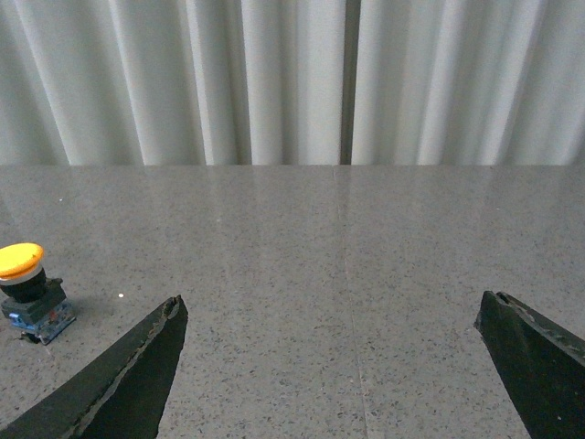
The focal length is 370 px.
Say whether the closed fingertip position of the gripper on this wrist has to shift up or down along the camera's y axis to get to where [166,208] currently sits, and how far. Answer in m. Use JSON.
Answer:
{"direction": "up", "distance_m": 0.045}

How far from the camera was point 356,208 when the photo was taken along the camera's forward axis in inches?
20.20

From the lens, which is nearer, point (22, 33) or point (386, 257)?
point (386, 257)

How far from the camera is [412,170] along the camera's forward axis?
633mm

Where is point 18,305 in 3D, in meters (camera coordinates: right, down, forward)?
(-0.215, 0.064, 0.283)

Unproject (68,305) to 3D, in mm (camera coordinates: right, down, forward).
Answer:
(-199, 72, 319)

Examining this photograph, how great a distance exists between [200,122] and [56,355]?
1.553 ft

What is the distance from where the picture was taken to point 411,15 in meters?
0.559

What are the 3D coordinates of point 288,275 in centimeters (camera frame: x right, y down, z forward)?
(-0.5, 5.4, 37.8)

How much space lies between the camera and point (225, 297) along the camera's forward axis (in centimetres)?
35.0

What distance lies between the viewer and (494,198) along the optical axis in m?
0.532

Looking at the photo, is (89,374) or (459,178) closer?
(89,374)

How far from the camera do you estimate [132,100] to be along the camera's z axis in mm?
598

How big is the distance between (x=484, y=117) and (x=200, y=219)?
1.713 ft

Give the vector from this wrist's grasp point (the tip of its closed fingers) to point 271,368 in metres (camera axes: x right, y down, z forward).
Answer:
(-0.025, 0.088, 0.178)

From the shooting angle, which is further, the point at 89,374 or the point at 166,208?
the point at 166,208

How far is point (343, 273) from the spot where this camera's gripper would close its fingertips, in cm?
28.5

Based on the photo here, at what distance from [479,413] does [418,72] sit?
52.8 centimetres

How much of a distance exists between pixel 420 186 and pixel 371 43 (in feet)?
0.767

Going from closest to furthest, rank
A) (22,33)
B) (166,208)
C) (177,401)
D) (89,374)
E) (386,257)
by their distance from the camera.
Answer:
(89,374) < (177,401) < (386,257) < (166,208) < (22,33)

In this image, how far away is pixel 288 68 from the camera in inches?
23.71

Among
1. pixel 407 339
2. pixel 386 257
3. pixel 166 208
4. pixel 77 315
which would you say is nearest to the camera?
pixel 407 339

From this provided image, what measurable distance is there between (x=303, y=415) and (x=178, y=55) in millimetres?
583

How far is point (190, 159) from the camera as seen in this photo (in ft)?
2.299

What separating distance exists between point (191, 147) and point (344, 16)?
352 millimetres

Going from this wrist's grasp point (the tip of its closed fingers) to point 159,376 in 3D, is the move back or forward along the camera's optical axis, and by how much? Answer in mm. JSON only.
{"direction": "back", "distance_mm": 17}

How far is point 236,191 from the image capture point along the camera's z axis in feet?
1.852
